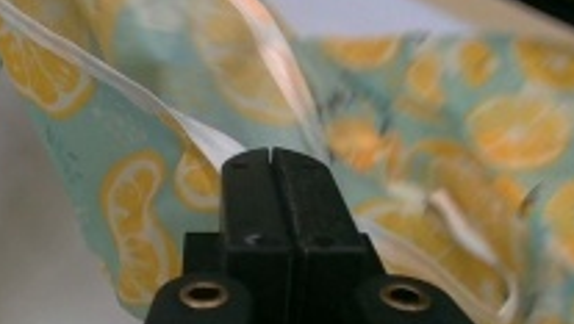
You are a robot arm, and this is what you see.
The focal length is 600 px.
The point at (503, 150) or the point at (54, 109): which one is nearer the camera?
That's the point at (54, 109).
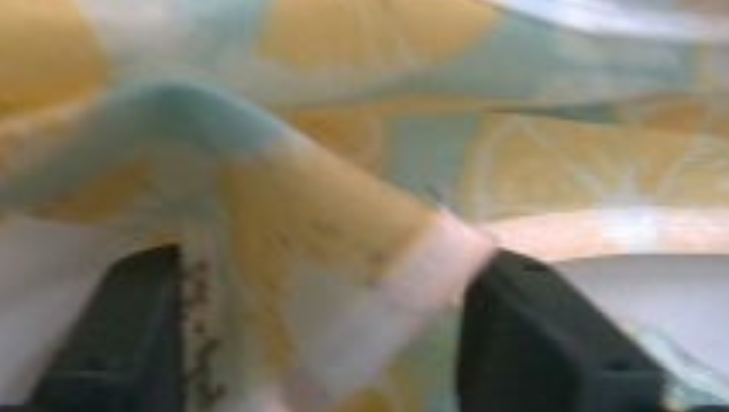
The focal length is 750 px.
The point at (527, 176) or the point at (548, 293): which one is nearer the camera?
That's the point at (548, 293).
